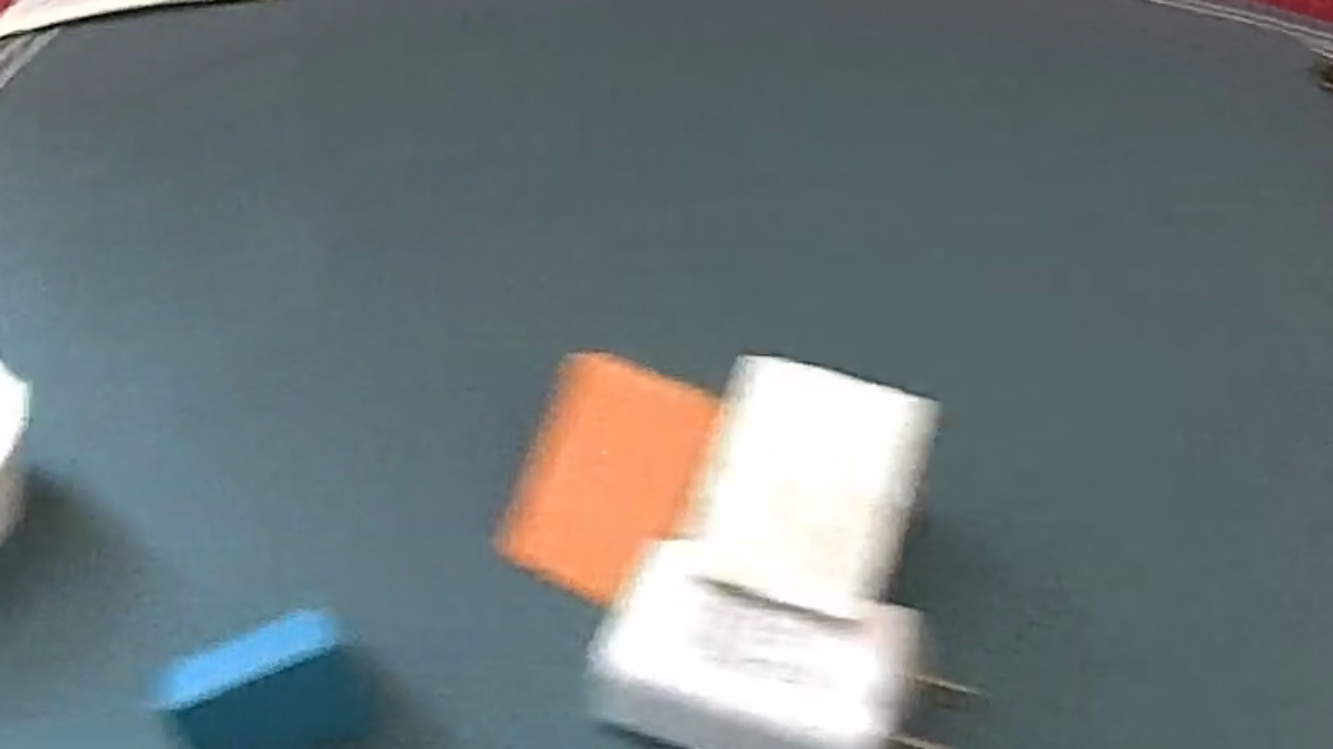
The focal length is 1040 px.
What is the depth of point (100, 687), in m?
0.172
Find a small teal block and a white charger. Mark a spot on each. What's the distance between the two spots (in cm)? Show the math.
Small teal block: at (277, 692), depth ≈ 15.0 cm
White charger: at (802, 699), depth ≈ 14.6 cm
Difference in the image plane ≈ 7.7 cm
Depth difference = 15.0 - 14.6 = 0.4 cm
Straight-line distance = sqrt(difference in the image plane^2 + depth difference^2) = sqrt(7.7^2 + 0.4^2) = 7.7 cm
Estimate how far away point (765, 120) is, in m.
0.307
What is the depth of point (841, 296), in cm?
24.6
